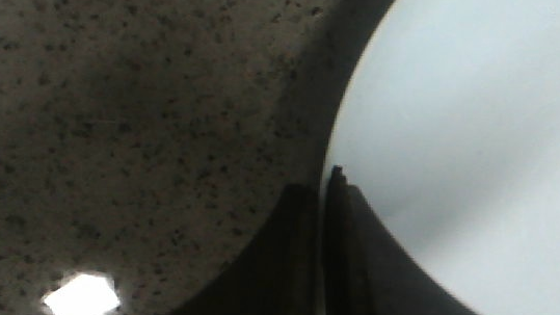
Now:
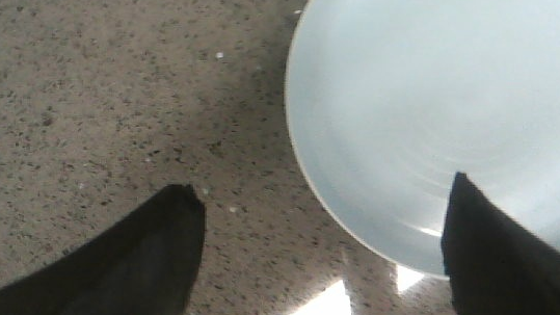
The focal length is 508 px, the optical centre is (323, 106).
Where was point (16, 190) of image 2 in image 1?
out of view
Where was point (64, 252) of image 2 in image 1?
out of view
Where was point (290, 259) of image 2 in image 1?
out of view
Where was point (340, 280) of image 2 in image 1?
out of view
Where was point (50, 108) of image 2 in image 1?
out of view
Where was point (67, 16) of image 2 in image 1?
out of view
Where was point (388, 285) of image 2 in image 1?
out of view
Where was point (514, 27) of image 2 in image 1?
out of view
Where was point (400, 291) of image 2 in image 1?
out of view
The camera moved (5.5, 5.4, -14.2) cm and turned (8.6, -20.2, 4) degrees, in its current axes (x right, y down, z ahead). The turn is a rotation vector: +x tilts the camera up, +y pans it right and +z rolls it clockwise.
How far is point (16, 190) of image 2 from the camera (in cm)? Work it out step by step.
Match in image 1: out of view, so can't triangulate
Depth ≈ 27.5 cm
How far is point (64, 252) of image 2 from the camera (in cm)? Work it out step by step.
Match in image 1: out of view, so can't triangulate
Depth ≈ 27.0 cm
